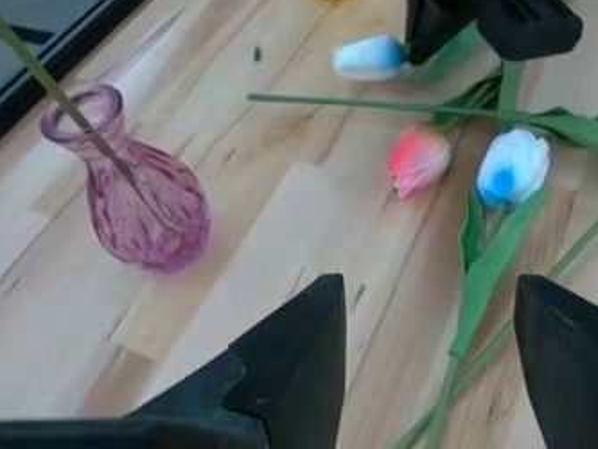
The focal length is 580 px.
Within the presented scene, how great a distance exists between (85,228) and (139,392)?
12.5cm

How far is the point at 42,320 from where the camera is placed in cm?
35.5

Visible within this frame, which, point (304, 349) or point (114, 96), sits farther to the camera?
point (114, 96)

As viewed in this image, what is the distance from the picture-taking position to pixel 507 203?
1.021 ft

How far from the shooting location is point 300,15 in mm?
480

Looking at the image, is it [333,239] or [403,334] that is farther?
[333,239]

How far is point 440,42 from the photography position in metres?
0.365

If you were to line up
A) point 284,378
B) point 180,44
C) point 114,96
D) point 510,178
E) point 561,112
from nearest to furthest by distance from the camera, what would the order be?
point 284,378 < point 114,96 < point 510,178 < point 561,112 < point 180,44

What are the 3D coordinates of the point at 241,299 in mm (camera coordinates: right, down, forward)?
(-31, 41, 333)

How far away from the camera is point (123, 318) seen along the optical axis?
1.126 feet

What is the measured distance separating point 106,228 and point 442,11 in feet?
0.732

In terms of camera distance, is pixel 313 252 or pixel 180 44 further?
pixel 180 44

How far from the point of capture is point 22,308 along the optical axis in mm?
364

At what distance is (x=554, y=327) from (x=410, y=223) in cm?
25.5

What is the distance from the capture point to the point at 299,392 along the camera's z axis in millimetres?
71

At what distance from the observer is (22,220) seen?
0.407m

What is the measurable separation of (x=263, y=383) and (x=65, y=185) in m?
0.385

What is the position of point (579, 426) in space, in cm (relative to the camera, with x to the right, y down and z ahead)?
(3.9, 2.8, 7.7)

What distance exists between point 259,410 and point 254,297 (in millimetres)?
271

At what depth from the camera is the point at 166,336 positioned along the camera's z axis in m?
0.329

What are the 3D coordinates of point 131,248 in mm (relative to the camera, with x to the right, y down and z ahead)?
(-86, 12, 321)

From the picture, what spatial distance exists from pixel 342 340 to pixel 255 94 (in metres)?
0.357

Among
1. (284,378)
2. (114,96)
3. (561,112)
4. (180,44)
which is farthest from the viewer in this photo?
(180,44)
